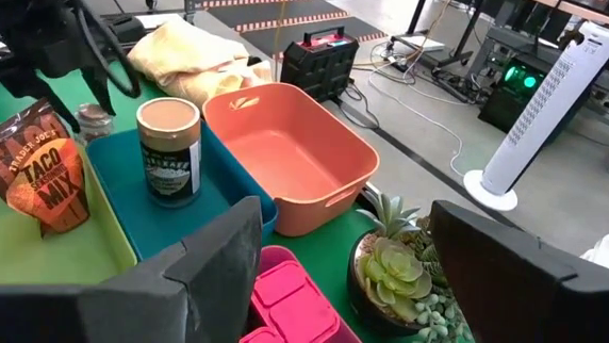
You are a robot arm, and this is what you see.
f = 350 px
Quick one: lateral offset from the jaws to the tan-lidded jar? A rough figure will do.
152 millimetres to the left

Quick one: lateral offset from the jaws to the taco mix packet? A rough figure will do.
260 millimetres to the left

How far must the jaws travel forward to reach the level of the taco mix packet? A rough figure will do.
Roughly 185 millimetres

